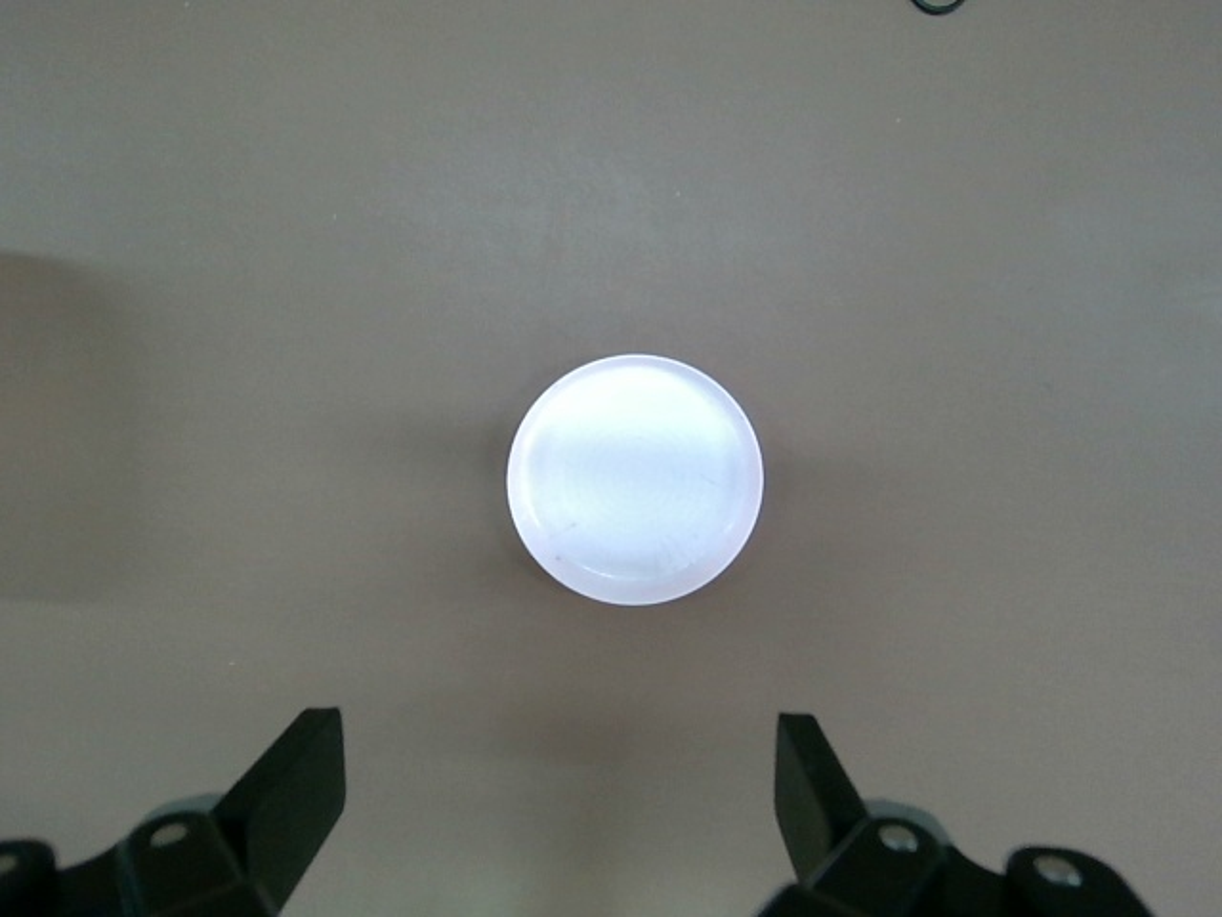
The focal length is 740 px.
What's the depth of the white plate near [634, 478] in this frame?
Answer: 54.6 cm.
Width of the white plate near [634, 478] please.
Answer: 18.4 cm.
